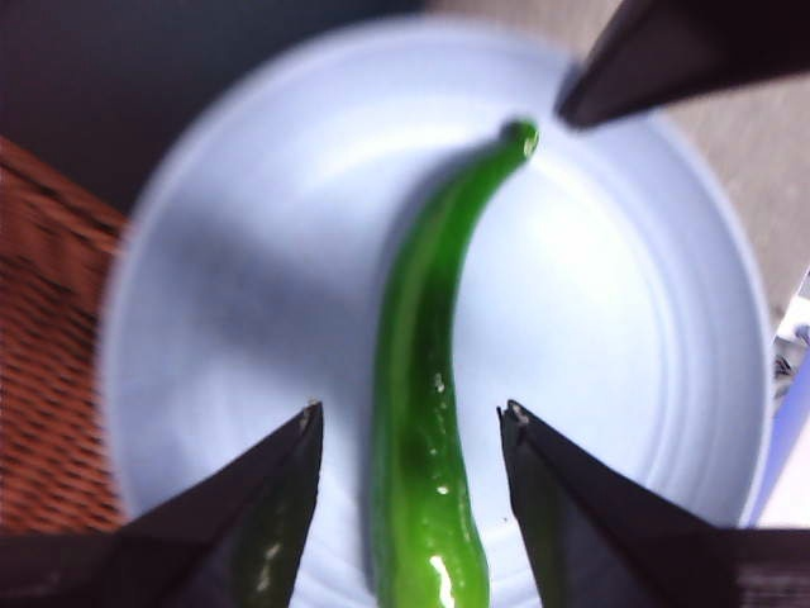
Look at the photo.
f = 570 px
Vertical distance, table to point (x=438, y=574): 63 mm.
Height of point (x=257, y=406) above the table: 44 mm.
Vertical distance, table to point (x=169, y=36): 0 mm.
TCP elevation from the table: 128 mm.
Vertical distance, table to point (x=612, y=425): 44 mm.
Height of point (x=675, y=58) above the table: 157 mm.
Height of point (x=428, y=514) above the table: 63 mm.
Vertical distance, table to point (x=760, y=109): 0 mm.
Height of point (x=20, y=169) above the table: 51 mm.
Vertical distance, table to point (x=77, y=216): 52 mm.
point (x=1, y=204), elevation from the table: 40 mm.
